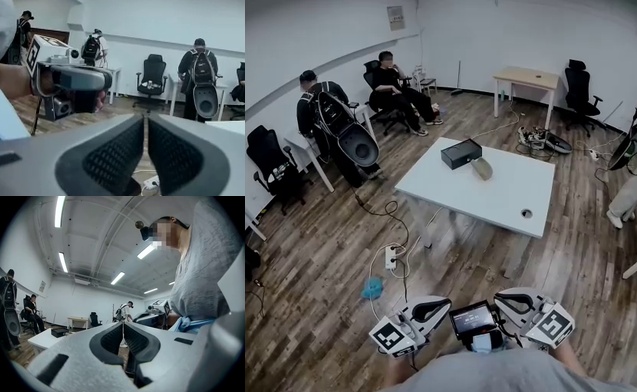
**Question:** Report the depth value at the surface at (x=224, y=109). Give it in m. Number only.
**Answer:** 2.94

**Question:** Report the depth value at the surface at (x=221, y=87). Give it in m. Number only.
**Answer:** 2.15

**Question:** Report the depth value at the surface at (x=131, y=45). Give it in m. Number only.
**Answer:** 3.06

**Question:** Report the depth value at the surface at (x=195, y=21). Give it in m. Number only.
**Answer:** 2.53

**Question:** Report the depth value at the surface at (x=148, y=175). Give it in m. Number only.
**Answer:** 1.54

